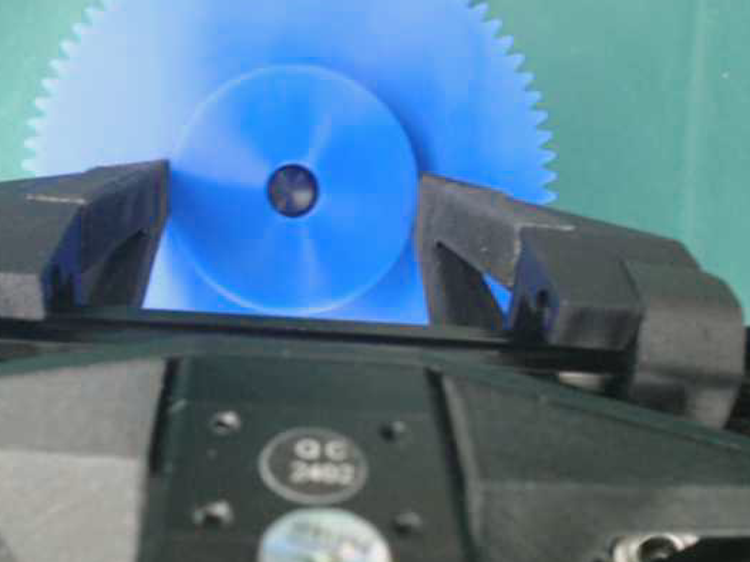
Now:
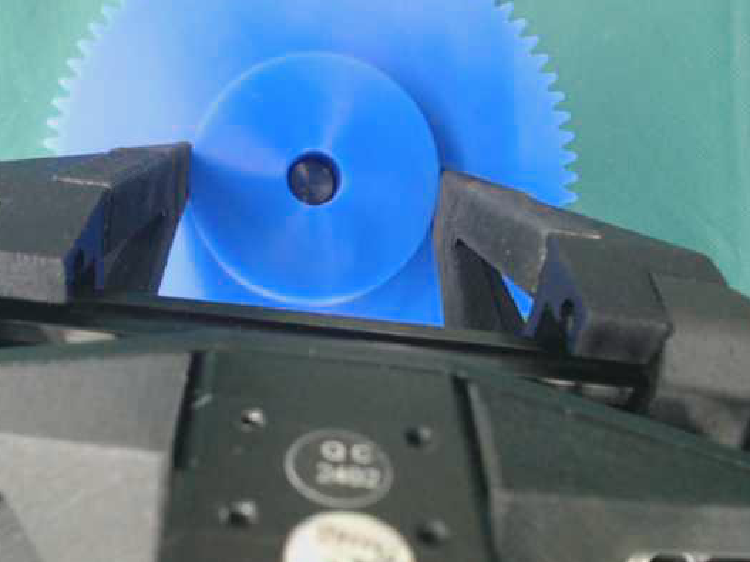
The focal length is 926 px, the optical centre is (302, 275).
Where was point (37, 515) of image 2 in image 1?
moved
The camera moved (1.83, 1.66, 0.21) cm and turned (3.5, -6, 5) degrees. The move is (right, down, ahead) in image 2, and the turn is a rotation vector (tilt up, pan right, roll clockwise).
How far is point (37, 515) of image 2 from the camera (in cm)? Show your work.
In image 1: it moved, so can't triangulate
Depth by eye ≈ 8.8 cm
